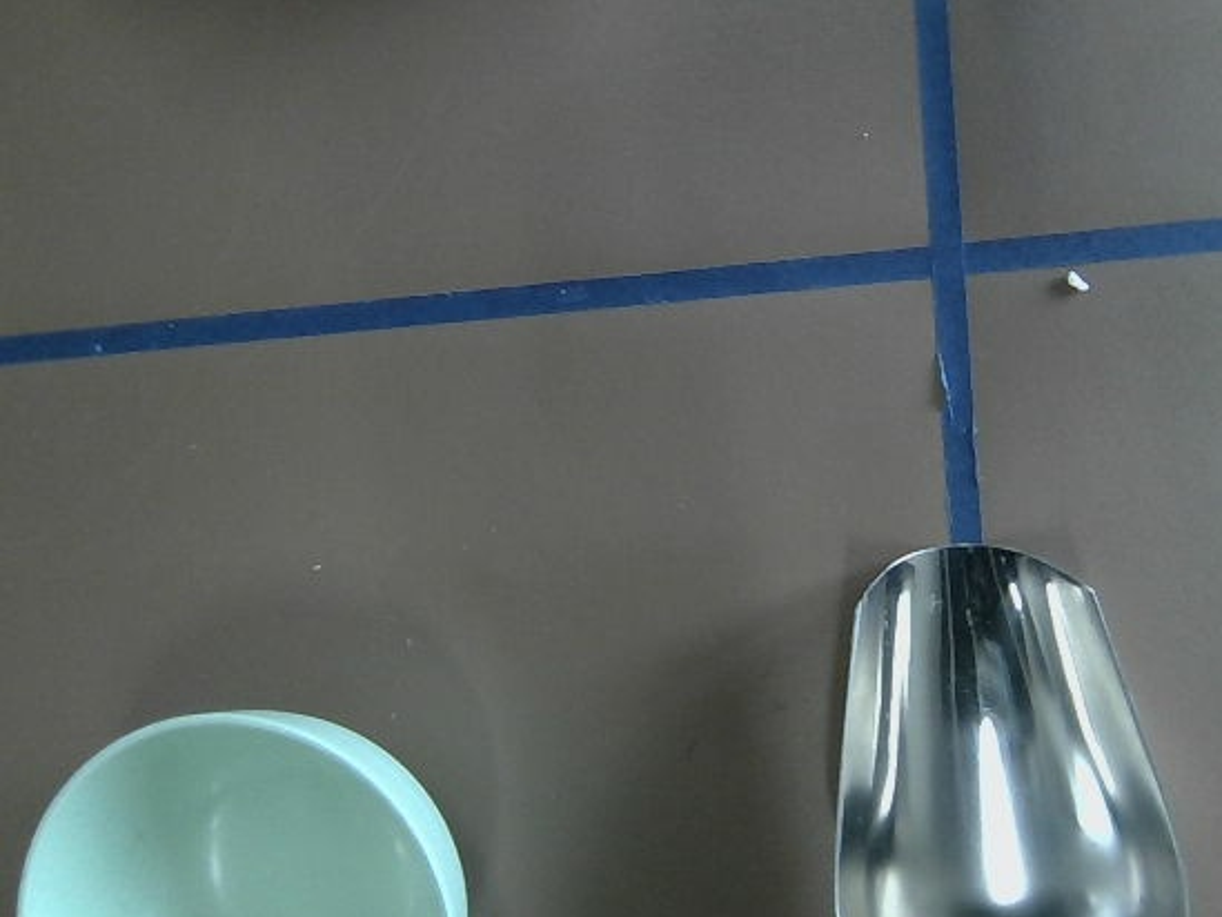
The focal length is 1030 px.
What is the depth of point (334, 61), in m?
0.34
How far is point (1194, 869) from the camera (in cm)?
31.7
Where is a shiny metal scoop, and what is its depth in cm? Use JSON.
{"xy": [1007, 855], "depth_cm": 29.9}
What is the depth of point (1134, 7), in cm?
31.1
